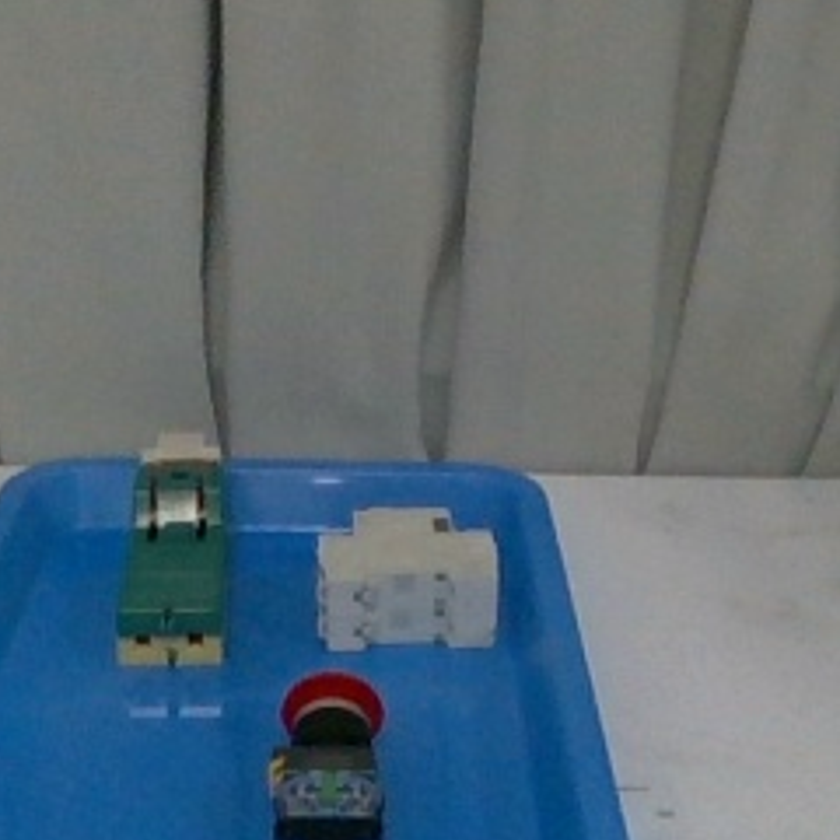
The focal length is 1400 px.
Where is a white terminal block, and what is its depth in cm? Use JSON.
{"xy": [407, 575], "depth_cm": 59.5}
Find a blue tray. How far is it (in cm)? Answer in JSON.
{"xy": [78, 799], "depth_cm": 52.5}
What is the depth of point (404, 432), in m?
0.736
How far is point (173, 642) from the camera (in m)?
0.583
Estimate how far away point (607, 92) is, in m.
0.637
